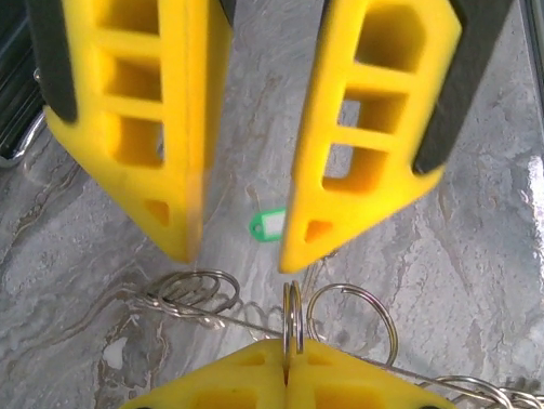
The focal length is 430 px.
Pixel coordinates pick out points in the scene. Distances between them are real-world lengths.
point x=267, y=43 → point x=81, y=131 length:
31.7 centimeters
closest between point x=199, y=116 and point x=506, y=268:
Point x=199, y=116
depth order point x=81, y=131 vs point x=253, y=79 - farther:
Point x=253, y=79
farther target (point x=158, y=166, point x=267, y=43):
Point x=267, y=43
